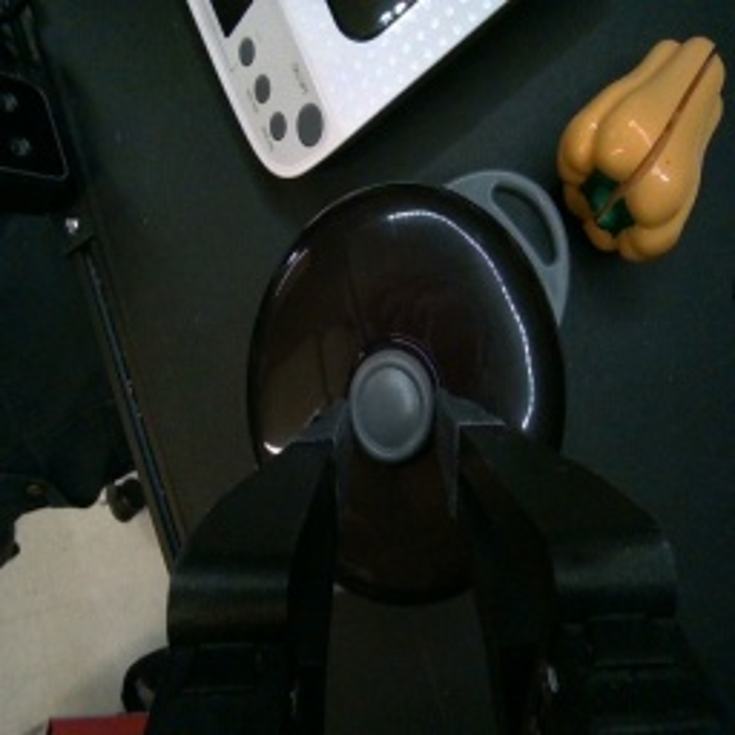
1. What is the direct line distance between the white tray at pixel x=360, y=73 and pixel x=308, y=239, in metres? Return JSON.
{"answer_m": 0.069}
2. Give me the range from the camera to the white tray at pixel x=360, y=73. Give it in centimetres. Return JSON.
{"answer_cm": 18.5}
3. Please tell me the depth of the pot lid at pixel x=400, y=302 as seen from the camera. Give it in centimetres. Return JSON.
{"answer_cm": 14.5}
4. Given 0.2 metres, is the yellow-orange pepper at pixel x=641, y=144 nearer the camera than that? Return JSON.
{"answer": true}
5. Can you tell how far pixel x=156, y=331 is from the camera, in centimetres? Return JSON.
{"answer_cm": 23.9}
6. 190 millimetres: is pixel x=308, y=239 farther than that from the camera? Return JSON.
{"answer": false}
